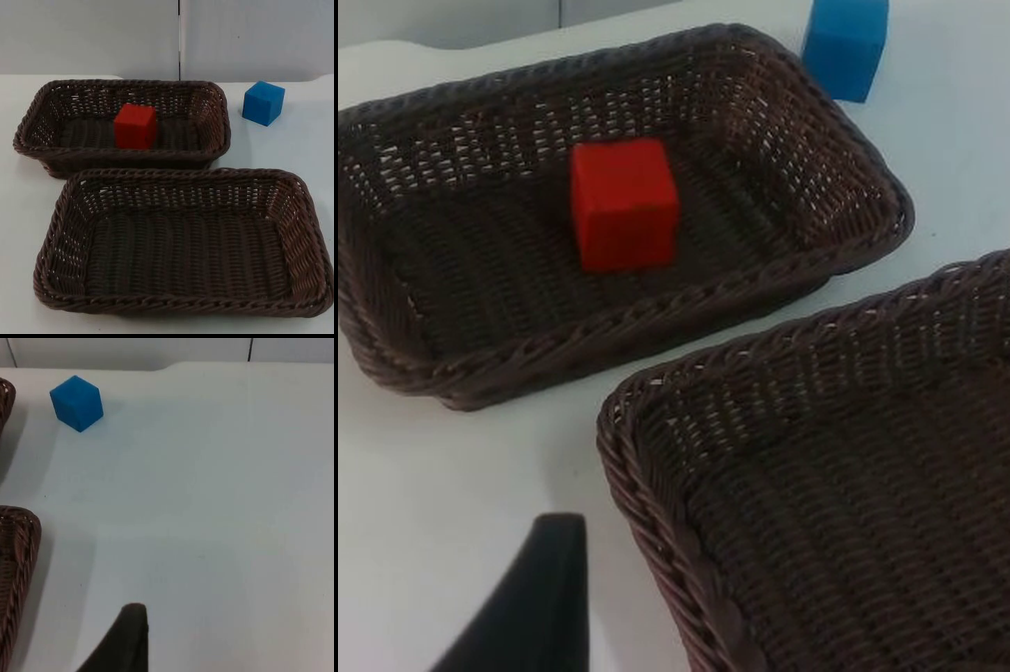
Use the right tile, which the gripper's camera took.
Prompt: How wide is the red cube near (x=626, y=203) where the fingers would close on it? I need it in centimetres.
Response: 5.6 centimetres

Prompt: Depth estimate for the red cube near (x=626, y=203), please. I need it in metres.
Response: 0.484 metres

